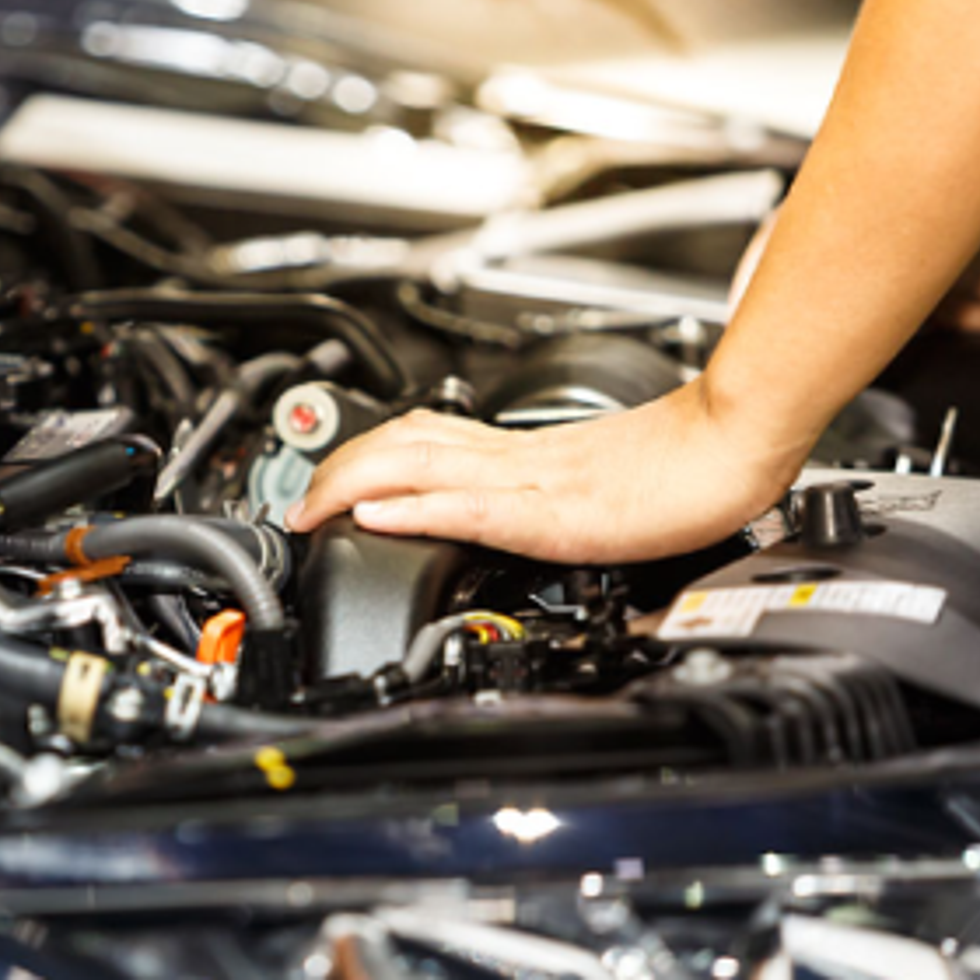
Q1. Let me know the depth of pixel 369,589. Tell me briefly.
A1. Estimated at 34.3 inches.

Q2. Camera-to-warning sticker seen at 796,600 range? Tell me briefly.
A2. I'd estimate 32.6 inches.

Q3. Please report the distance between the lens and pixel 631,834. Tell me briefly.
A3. The depth is 28.8 inches.

